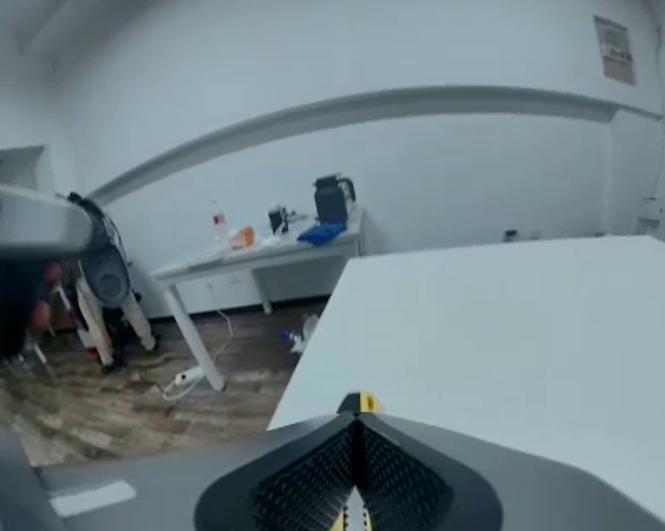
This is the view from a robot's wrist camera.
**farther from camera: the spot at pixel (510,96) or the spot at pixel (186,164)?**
The spot at pixel (186,164).

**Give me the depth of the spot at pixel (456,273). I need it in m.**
About 0.43 m.

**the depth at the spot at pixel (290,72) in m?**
About 1.61 m.

